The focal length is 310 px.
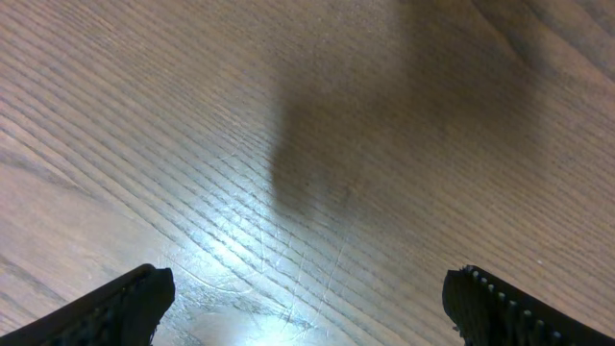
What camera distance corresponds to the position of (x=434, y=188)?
6.67 inches

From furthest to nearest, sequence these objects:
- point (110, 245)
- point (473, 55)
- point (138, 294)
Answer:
point (110, 245)
point (473, 55)
point (138, 294)

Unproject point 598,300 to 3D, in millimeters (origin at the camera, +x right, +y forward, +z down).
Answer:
(161, 173, 71)

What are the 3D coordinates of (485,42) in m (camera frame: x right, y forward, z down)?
(0.091, 0.160, -0.067)

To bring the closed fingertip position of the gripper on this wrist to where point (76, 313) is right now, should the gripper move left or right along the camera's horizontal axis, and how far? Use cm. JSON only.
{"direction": "left", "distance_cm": 4.8}

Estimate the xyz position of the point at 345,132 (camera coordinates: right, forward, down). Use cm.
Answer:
(1.9, 16.8, -2.2)

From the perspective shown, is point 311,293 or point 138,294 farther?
point 311,293

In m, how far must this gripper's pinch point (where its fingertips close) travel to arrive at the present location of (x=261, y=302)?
0.099

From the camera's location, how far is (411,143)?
16.7 centimetres

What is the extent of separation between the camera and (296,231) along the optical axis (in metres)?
0.175

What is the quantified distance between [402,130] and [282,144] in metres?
0.064

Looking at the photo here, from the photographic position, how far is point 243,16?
0.163 meters

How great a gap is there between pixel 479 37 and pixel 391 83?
0.164 ft

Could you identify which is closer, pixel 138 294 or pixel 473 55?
pixel 138 294

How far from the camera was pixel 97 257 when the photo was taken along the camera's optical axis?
18.2cm

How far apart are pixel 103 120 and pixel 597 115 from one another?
266mm

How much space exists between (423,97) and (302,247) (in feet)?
0.343

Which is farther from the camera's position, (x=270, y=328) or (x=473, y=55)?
(x=270, y=328)

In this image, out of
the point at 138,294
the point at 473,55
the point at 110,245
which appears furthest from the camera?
the point at 110,245

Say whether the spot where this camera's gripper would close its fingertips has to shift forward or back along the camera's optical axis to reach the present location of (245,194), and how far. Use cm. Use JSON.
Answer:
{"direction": "forward", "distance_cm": 7.9}

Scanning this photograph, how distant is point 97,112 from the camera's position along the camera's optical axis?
0.172 meters

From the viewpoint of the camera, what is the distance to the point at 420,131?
0.166 m

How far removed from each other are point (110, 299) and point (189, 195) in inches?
4.26

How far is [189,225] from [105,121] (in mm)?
74

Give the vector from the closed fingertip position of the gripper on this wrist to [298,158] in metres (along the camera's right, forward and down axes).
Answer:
(-0.005, 0.075, -0.042)

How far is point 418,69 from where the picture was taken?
0.163m

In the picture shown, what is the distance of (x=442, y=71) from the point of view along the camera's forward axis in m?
0.162
